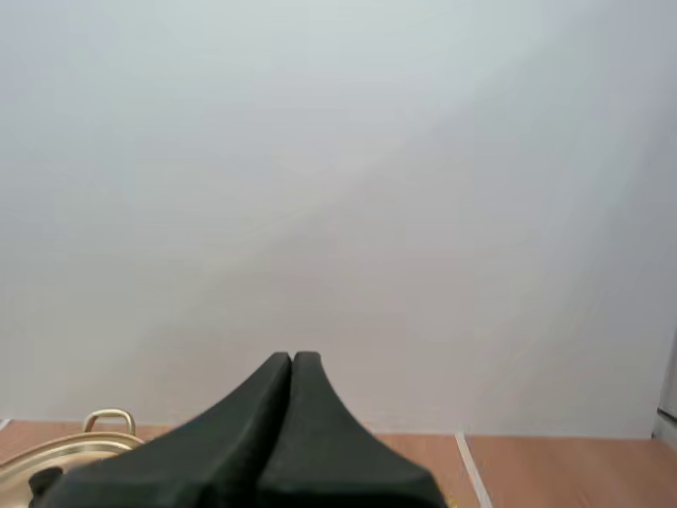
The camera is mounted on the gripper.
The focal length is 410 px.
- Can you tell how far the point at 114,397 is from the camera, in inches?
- 21 inches
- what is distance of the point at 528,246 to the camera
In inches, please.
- 19 inches
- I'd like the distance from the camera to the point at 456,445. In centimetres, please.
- 52 centimetres
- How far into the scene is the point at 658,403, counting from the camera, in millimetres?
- 527 millimetres
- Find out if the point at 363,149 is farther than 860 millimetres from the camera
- No
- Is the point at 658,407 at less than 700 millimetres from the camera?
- Yes
